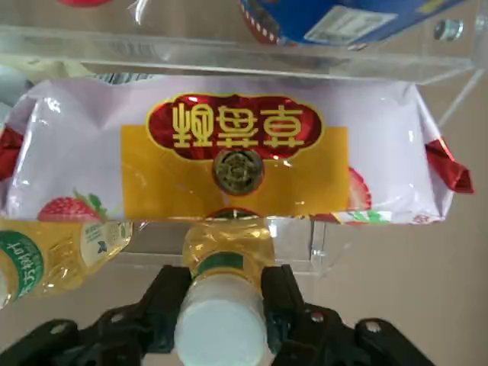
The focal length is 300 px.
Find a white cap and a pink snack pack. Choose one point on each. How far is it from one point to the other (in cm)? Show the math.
White cap: at (221, 328), depth ≈ 10.6 cm
Pink snack pack: at (163, 148), depth ≈ 10.4 cm
Gap across the image ≈ 6.8 cm
Depth gap = 10.6 − 10.4 = 0.2 cm
Total distance = √(gap across the image² + depth gap²) = √(6.8² + 0.2²) = 6.8 cm
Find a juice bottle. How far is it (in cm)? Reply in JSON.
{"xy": [48, 258], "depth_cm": 17.4}
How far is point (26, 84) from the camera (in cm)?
11.9
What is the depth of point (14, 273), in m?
0.15
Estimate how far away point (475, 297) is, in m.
0.31
